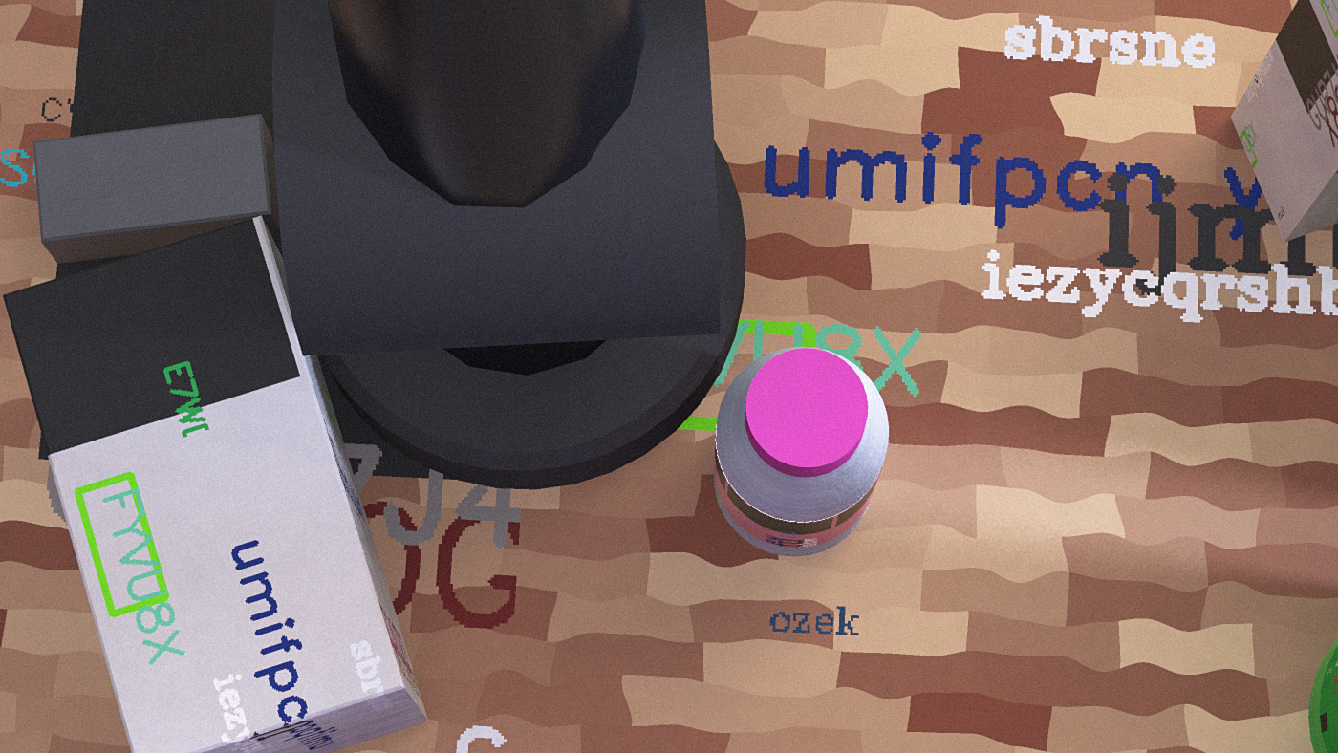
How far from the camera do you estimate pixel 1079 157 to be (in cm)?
86.2

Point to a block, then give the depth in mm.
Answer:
(153, 185), 836 mm

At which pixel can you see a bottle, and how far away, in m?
[798,450], 0.751 m

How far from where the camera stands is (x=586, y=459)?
812mm

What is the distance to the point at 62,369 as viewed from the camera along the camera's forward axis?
2.536 ft

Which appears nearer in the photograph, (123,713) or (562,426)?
(123,713)

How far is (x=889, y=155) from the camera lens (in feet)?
2.83

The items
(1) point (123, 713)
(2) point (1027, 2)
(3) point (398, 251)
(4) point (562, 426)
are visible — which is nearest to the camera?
(3) point (398, 251)

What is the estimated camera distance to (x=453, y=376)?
81.3 centimetres

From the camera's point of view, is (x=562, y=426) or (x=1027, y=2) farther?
(x=1027, y=2)

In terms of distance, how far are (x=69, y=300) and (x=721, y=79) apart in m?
0.20

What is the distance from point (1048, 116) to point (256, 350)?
239mm

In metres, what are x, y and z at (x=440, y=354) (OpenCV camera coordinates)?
(-0.061, -0.006, 0.814)

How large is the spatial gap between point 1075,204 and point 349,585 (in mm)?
238

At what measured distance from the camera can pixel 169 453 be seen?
0.77 meters

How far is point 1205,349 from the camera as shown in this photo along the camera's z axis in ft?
2.79

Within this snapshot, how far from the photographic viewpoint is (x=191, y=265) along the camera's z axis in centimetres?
77.9

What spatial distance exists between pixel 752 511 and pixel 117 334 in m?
0.17

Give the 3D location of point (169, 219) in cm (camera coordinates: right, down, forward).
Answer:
(-13.5, -4.3, 83.4)
